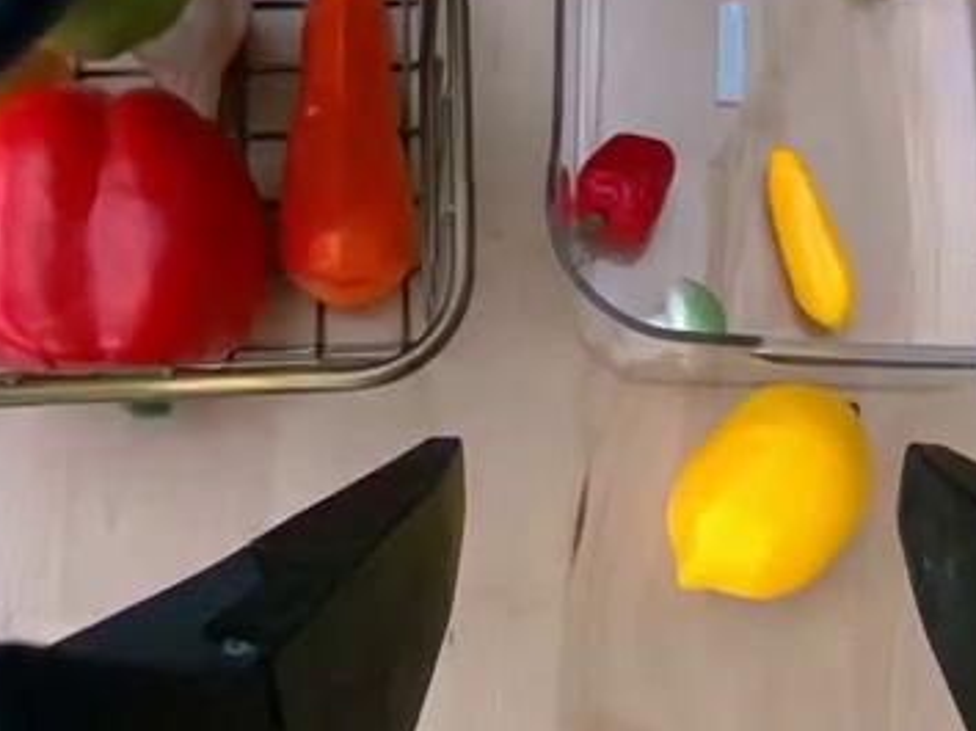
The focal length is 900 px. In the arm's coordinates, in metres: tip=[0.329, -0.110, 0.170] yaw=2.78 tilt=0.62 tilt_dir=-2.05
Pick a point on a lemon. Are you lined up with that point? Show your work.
Lemon: at (776, 492)
Spot straight below the gripper: (570, 547)
Error right in the picture ≈ 0.055 m
Error up in the picture ≈ 0.013 m
Picture right, in the arm's axes = (cos(yaw), sin(yaw)) = (cos(2.78), sin(2.78)) = (-0.935, 0.354)
Picture up, in the arm's axes = (-sin(yaw), cos(yaw)) = (-0.354, -0.935)
Move = error right × picture right + error up × picture up = 0.055 × (-0.935, 0.354) + 0.013 × (-0.354, -0.935) = (-0.056, 0.007) m
Target = tip + move = (0.329, -0.110) + (-0.056, 0.007) = (0.273, -0.103) m
Length of the move = √((-0.056)² + 0.007²) = 0.056 m
Lined up (within 0.02 m)? 0.056 ≥ 0.02, so no
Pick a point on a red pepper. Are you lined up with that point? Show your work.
Red pepper: at (106, 230)
Spot straight below the gripper: (570, 547)
Error right in the picture ≈ -0.123 m
Error up in the picture ≈ 0.076 m
Picture right, in the arm's axes = (cos(yaw), sin(yaw)) = (cos(2.78), sin(2.78)) = (-0.935, 0.354)
Picture up, in the arm's axes = (-sin(yaw), cos(yaw)) = (-0.354, -0.935)
Move = error right × picture right + error up × picture up = -0.123 × (-0.935, 0.354) + 0.076 × (-0.354, -0.935) = (0.088, -0.115) m
Target = tip + move = (0.329, -0.110) + (0.088, -0.115) = (0.417, -0.225) m
Length of the move = √(0.088² + (-0.115)²) = 0.145 m
Lined up (within 0.02 m)? 0.145 ≥ 0.02, so no
